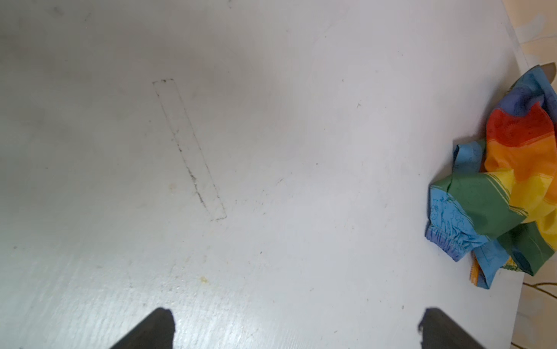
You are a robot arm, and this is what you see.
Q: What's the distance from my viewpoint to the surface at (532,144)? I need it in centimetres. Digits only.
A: 33
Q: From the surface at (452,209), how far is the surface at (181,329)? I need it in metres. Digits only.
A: 0.33
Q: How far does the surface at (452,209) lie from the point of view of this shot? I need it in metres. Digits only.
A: 0.31
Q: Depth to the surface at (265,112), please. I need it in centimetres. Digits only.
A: 19
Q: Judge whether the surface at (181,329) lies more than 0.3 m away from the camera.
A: no
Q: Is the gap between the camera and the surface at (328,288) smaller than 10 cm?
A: no
